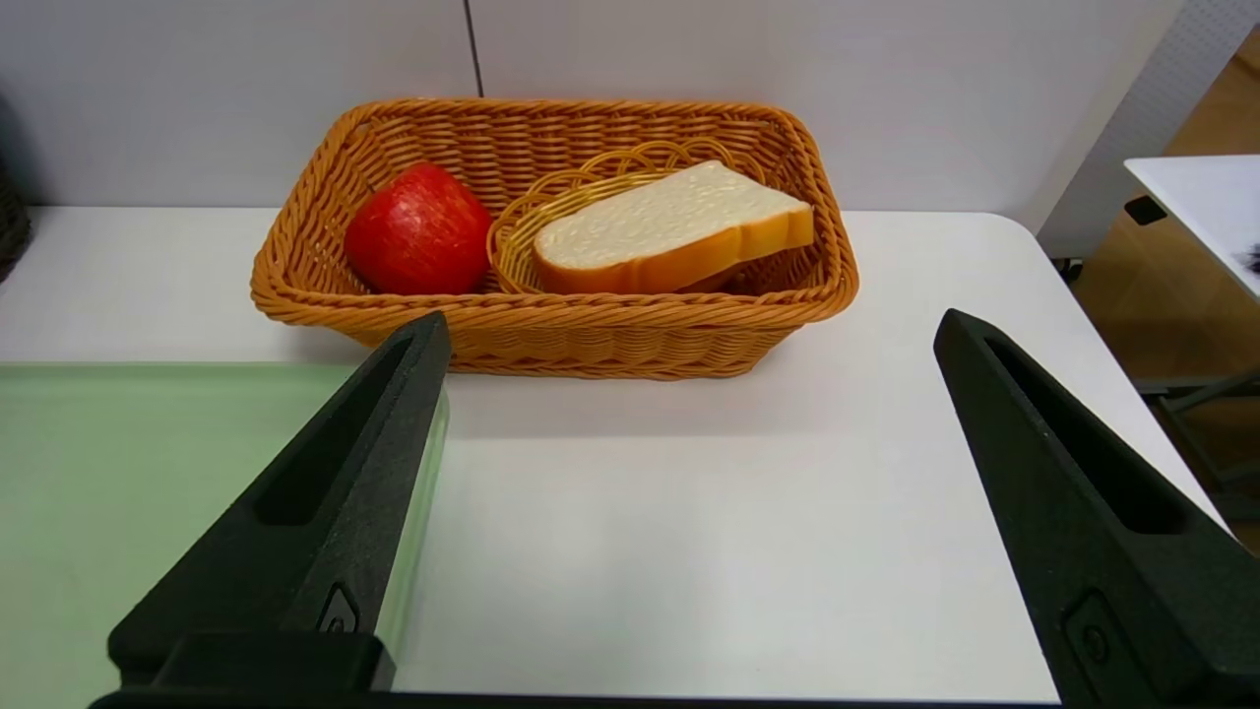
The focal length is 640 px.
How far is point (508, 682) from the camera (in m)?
0.268
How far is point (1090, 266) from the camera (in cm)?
166.4
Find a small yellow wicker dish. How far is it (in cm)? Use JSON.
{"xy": [551, 207], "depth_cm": 39.0}
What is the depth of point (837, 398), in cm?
38.1
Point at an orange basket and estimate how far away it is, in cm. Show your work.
Position in the image: (592, 335)
Edges: (268, 233), (850, 244)
Size in pixels = sqrt((850 - 268)^2 + (244 - 233)^2) = 582 px
Actual size ≈ 29.6 cm
Distance from the camera = focal length * actual size / size in pixels = 640 * 29.6 / 582 = 32.5 cm
